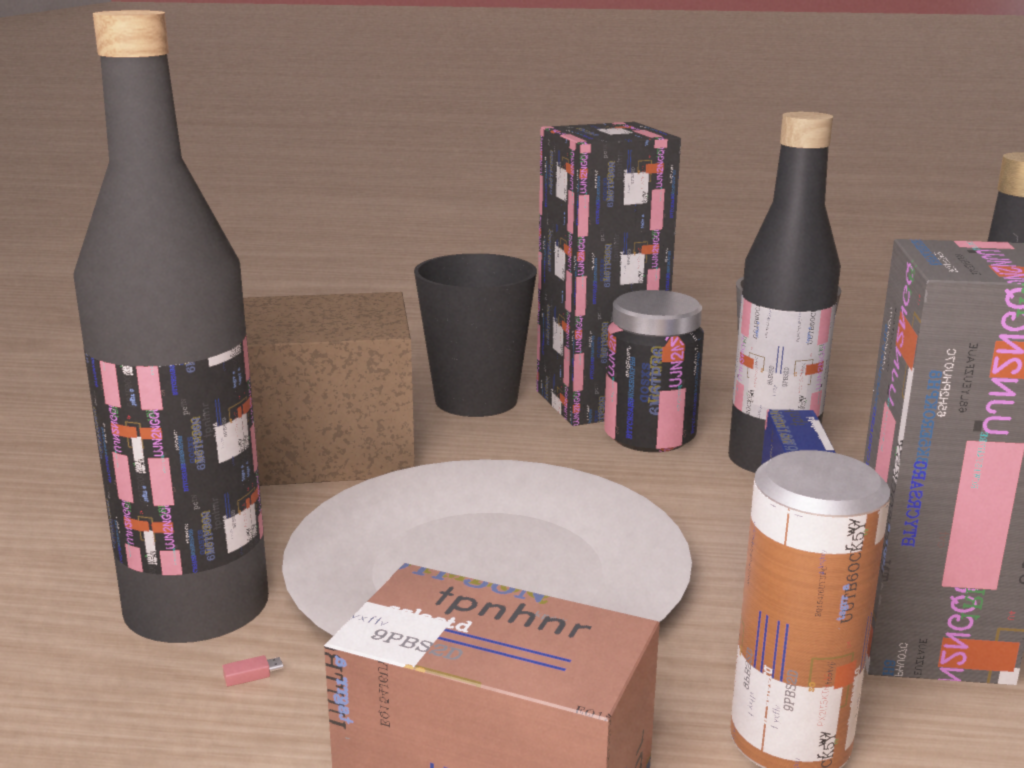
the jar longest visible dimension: 111 mm
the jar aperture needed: 63 mm
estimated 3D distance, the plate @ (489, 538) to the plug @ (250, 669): 172 mm
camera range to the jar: 755 mm
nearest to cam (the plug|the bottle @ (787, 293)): The plug
